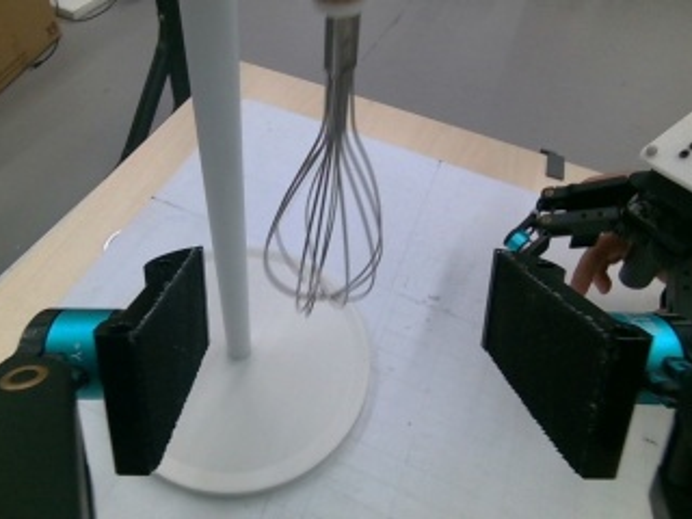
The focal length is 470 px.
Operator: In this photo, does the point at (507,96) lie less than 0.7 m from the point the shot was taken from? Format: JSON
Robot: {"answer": false}
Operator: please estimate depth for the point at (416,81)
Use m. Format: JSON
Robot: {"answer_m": 1.70}
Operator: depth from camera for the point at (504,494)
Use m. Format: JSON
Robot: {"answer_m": 0.34}
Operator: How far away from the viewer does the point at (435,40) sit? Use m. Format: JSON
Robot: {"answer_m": 1.89}
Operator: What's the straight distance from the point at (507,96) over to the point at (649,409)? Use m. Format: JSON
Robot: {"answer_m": 1.52}
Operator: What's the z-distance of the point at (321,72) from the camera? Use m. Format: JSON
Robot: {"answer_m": 1.63}
